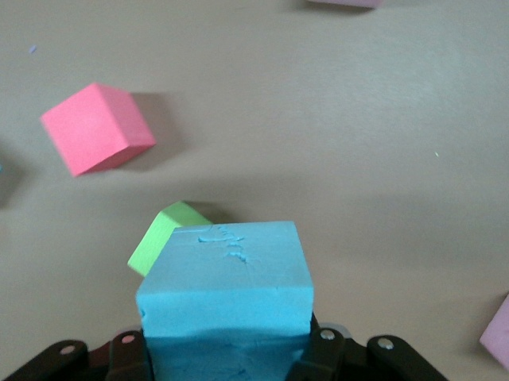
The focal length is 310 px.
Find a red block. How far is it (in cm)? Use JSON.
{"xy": [98, 130], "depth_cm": 26.1}
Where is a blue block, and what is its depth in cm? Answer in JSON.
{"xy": [225, 294], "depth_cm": 10.5}
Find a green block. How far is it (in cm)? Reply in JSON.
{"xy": [179, 214], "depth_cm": 28.8}
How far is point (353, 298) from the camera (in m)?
0.322
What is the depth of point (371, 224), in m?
0.307
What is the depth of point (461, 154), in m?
0.287
